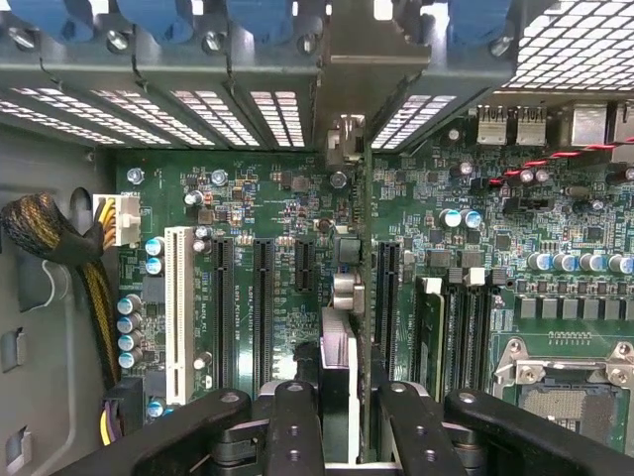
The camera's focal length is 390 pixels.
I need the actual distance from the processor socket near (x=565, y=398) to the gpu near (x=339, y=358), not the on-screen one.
150mm
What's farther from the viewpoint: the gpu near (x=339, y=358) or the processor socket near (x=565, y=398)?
the processor socket
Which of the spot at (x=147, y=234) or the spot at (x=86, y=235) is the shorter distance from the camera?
the spot at (x=86, y=235)
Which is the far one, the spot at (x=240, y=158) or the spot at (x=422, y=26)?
the spot at (x=240, y=158)
